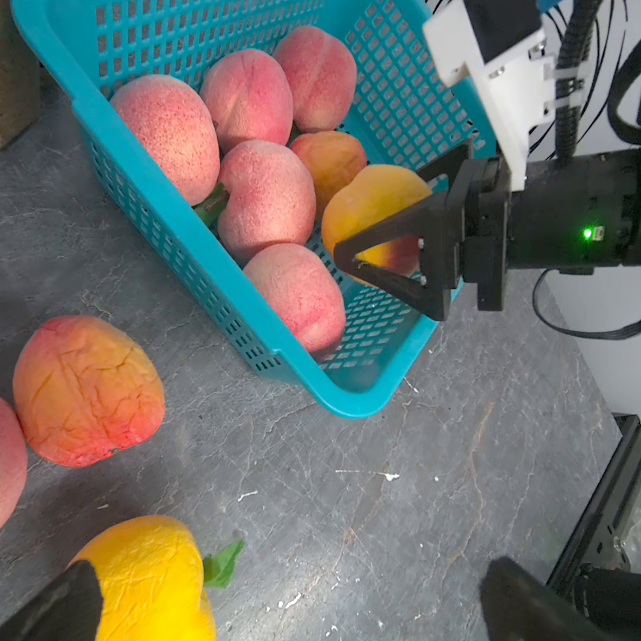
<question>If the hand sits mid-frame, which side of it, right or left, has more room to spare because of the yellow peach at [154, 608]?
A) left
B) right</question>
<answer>B)</answer>
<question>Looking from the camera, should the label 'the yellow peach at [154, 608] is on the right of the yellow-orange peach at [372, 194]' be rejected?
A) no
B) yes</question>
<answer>B)</answer>
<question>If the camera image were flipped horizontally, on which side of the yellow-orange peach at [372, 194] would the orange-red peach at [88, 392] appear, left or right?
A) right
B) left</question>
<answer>A)</answer>
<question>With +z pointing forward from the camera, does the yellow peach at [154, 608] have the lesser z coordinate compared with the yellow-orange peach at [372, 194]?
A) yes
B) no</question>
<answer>A)</answer>
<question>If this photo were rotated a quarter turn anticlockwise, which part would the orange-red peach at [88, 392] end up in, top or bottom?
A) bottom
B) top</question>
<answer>A)</answer>
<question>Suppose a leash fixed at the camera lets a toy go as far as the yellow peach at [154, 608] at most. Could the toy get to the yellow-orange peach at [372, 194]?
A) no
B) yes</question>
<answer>A)</answer>
